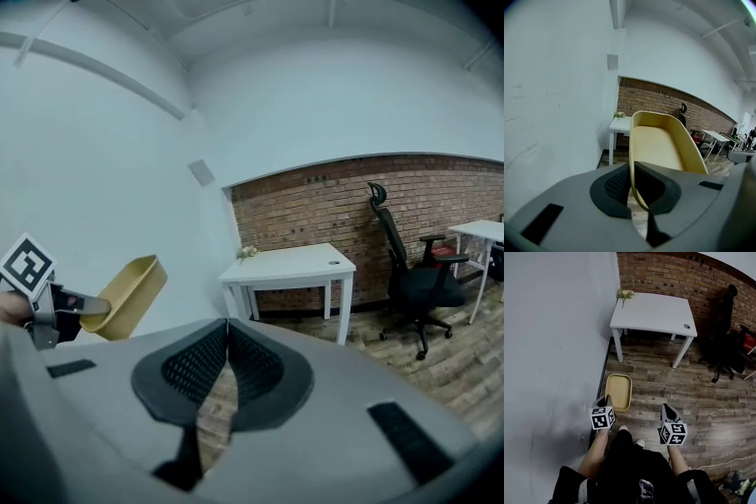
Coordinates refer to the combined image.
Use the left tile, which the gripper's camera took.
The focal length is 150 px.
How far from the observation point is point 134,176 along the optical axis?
590mm

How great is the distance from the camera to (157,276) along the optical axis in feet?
0.70

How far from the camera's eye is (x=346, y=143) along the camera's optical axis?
938 mm

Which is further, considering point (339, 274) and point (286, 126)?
point (286, 126)

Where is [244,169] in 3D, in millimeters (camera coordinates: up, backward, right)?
(697, -1166, -50)

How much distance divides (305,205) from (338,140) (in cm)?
60.7

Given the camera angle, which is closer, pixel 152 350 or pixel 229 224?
pixel 152 350

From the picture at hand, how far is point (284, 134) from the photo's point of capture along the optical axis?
101.8 centimetres

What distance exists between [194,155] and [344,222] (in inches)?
55.85

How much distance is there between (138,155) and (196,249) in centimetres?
73.9

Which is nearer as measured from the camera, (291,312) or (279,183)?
(279,183)

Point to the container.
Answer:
[125, 293]

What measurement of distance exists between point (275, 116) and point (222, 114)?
0.48m

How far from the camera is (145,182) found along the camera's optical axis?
0.66 meters

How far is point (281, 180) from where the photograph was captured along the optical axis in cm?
126.2

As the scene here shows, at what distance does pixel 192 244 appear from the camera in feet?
3.35

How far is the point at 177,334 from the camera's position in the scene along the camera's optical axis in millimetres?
76

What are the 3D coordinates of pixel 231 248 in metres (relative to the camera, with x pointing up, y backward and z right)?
(0.031, -1.319, -0.179)

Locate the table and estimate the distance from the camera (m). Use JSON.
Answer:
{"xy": [291, 265], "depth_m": 0.939}
